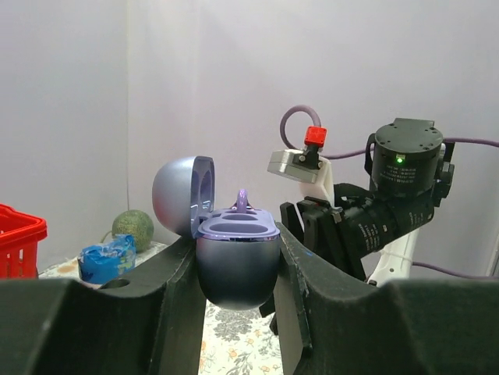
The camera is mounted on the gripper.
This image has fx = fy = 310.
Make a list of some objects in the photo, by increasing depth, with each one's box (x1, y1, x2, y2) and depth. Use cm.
red plastic basket: [0, 205, 47, 279], 40.6 cm
blue plastic package: [78, 234, 136, 284], 60.0 cm
green melon: [111, 209, 154, 252], 85.1 cm

